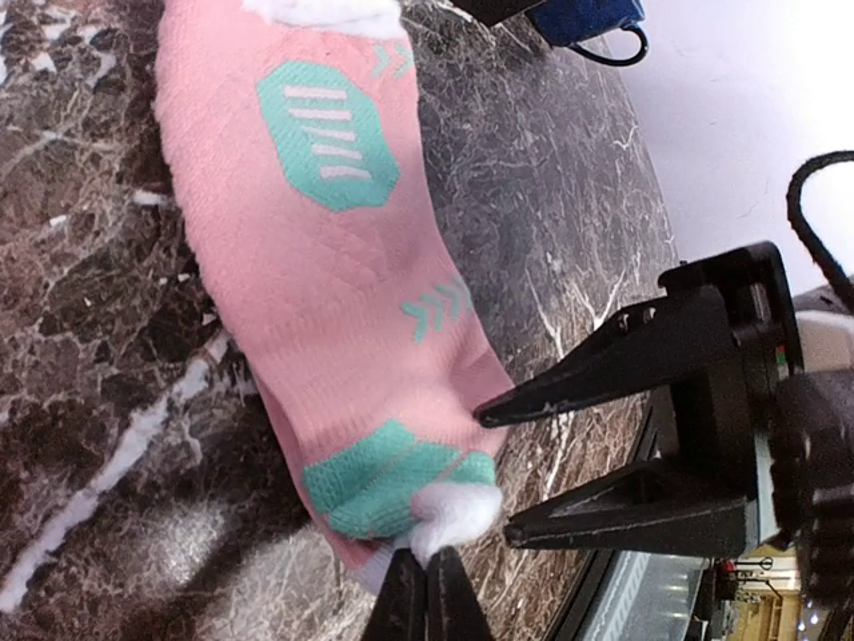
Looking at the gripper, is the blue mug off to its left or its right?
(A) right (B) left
A
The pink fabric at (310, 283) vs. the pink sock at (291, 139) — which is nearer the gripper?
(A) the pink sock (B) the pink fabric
B
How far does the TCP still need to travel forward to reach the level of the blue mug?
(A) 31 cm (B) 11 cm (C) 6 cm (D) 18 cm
A
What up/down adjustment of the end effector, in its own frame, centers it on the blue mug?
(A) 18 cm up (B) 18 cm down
A
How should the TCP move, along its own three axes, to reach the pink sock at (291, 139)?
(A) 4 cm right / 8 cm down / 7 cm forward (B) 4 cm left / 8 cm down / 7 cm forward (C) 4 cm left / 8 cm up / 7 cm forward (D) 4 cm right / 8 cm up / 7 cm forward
C
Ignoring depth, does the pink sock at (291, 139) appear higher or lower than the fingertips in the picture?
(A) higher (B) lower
A
